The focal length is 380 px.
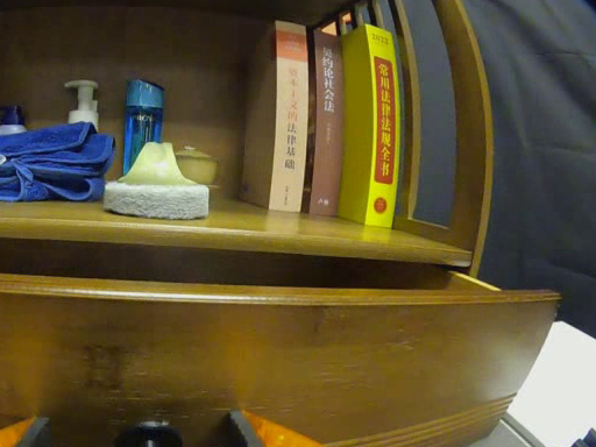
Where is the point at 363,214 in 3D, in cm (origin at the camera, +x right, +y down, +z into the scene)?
(7.5, -1.2, 42.6)

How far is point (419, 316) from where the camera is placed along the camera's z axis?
0.560ft

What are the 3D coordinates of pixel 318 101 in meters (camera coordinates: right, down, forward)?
(0.037, -0.168, 0.451)

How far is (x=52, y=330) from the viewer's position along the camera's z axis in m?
0.104

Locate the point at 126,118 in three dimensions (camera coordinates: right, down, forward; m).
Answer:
(-0.220, -0.174, 0.471)

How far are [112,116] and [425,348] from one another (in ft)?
1.747

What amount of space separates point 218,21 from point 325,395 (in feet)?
2.089

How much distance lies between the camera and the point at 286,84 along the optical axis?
43.3 cm

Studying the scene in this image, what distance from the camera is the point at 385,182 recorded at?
42.5 centimetres

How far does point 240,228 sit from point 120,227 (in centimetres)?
7.7

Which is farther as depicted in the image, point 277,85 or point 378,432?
point 277,85

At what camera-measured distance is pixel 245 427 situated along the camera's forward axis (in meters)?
0.122

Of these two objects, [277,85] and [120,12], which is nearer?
[277,85]

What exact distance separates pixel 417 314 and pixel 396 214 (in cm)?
27.3

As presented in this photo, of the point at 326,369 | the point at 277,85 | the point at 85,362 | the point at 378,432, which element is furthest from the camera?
the point at 277,85

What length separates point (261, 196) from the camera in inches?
18.64

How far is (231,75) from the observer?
57.7 cm

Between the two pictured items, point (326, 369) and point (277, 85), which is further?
point (277, 85)

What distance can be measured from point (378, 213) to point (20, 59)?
1.861ft

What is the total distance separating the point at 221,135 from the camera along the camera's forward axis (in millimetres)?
582

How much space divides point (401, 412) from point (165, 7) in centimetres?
67.3

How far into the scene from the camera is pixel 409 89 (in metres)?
0.408

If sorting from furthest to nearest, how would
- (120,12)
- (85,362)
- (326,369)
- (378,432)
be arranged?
(120,12) > (378,432) > (326,369) > (85,362)
